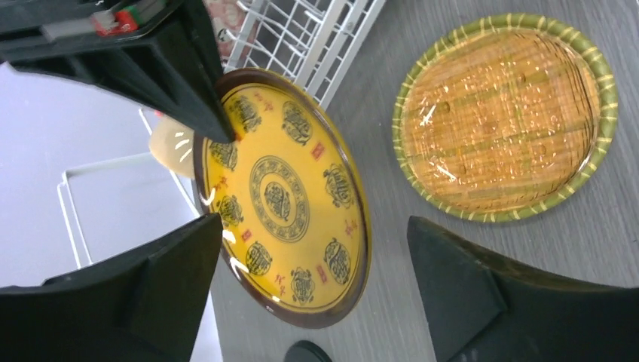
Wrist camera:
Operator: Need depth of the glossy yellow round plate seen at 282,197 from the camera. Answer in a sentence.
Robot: The camera is separated from the glossy yellow round plate seen at 282,197 by 19.7 centimeters.
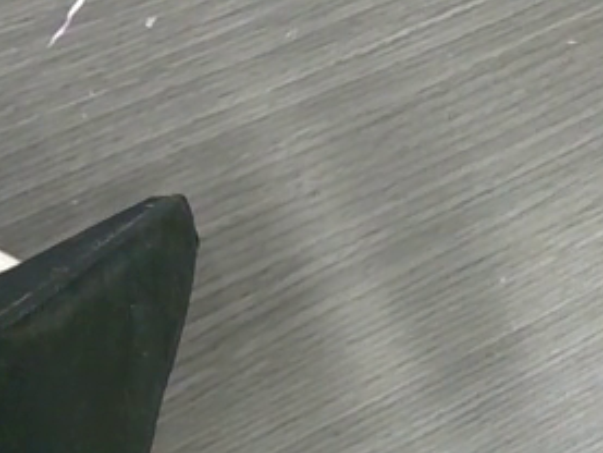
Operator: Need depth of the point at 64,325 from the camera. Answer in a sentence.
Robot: The camera is separated from the point at 64,325 by 11.2 centimeters.
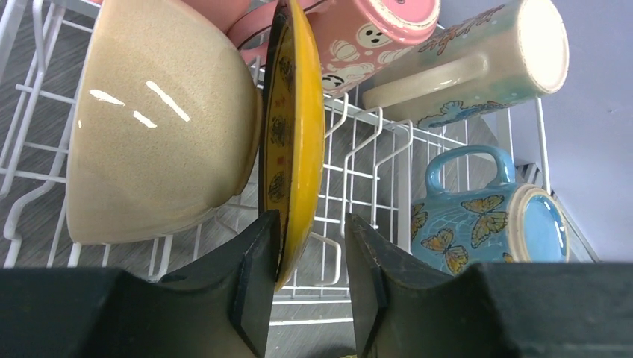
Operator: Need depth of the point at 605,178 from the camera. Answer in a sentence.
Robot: The camera is separated from the point at 605,178 by 52.8 centimeters.
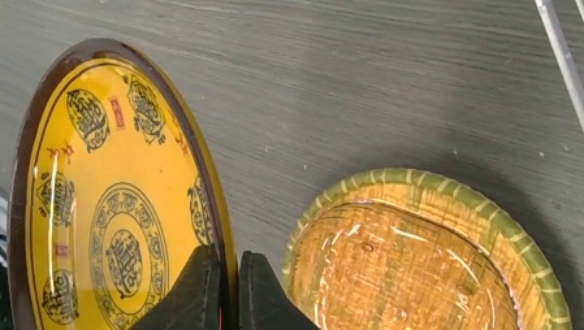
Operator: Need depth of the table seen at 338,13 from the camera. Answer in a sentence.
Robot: The camera is separated from the table seen at 338,13 by 35.9 centimeters.
